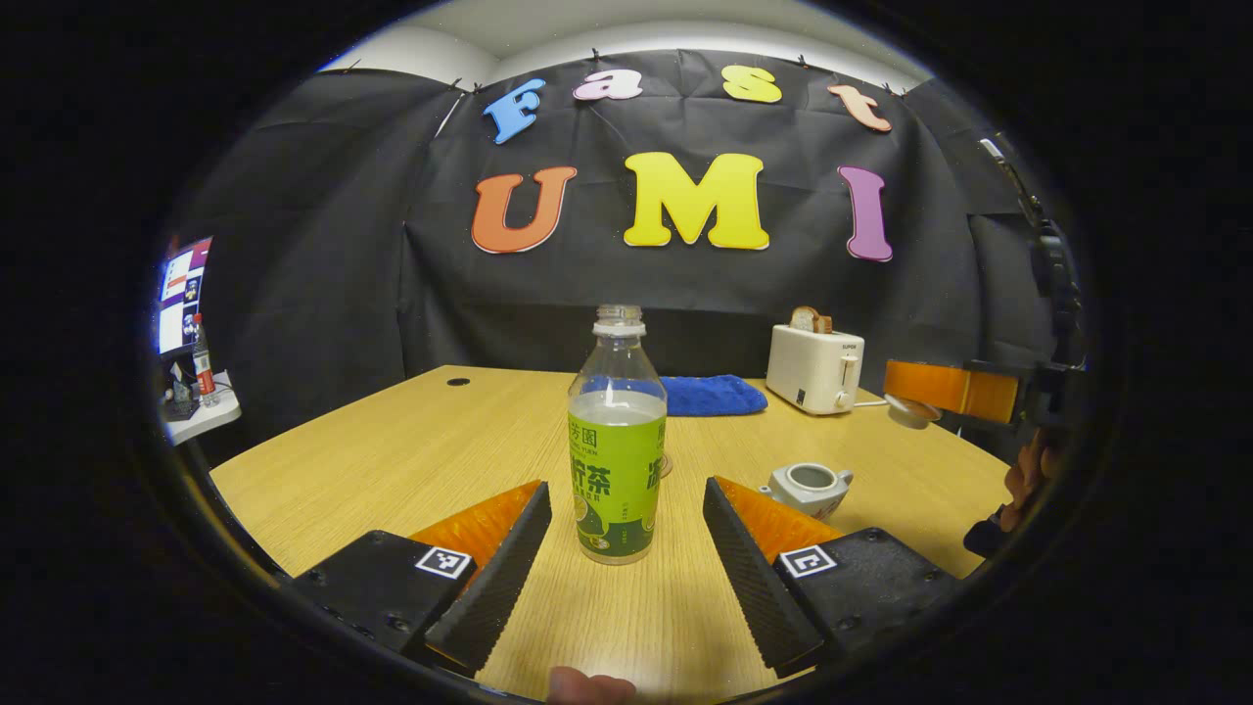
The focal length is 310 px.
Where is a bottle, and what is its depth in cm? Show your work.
Position in the image: (615, 419)
Endpoints: (570, 434), (664, 434)
Size in pixels = 664 - 570 = 94 px
Physical size: about 5.1 cm
Distance from the camera = focal length * physical size / size in pixels = 310 * 5.1 / 94 = 16.8 cm
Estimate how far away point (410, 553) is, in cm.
6.1
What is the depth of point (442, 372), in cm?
68.9
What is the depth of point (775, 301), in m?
0.63
